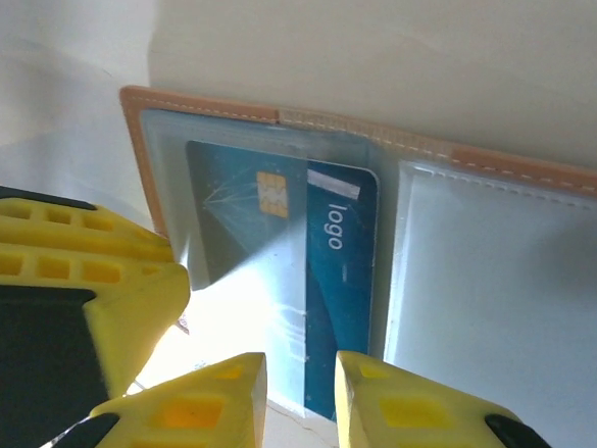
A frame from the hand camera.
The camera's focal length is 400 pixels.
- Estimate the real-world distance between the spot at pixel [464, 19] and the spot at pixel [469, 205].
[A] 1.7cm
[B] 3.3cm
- B
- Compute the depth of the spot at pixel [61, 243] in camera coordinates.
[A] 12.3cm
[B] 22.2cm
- A
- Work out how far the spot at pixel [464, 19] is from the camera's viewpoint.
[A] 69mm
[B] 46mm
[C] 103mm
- A
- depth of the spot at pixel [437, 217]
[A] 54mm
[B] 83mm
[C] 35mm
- B
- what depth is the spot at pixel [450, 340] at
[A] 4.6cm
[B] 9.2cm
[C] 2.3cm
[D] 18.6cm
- B
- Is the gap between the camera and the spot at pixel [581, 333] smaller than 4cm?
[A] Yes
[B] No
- B
